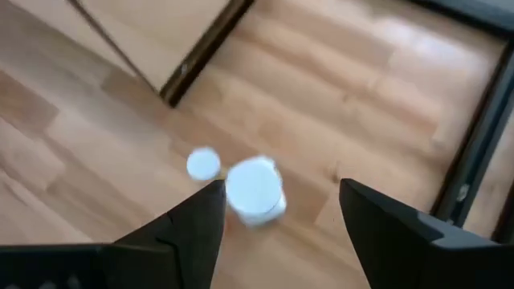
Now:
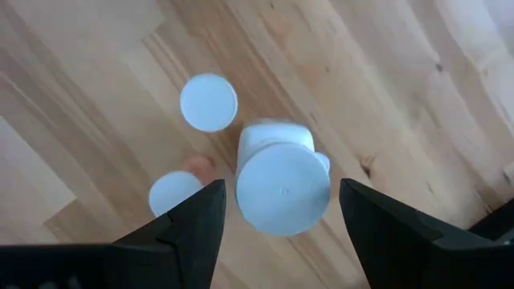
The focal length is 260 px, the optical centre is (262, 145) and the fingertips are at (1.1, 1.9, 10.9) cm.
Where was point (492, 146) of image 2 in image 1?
[414, 126]
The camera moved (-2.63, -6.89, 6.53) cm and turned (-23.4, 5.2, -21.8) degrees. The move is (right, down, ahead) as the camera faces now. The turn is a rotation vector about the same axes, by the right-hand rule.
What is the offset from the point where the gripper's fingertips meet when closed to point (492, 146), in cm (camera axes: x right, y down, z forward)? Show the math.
Match in image 1: (414, 126)
Lens distortion: small
Corrected for the turn = (414, 126) rotated by (23.4, -5.2, 21.8) degrees = (410, 75)
Parallax in x = 410 - 492 = -82 px
Pixels from centre = 410 - 262 = 148 px
Depth = (focal length * move right - pixels from centre * move ahead) / parallax = (260 * (-2.63) - 148 * 6.53) / (-82) = (-683.8 - 966.44) / (-82) = -1650.24 / (-82) = 20.1 cm
Right of the camera: about 18.0 cm
Down from the camera: about 0.1 cm
Offset = (right, down, depth) - fingertips = (18.0, 0.1, 20.1) - (1.1, 1.9, 10.9) = (16.9, -1.8, 9.2) cm
Would the fingertips close on that exact spot? no
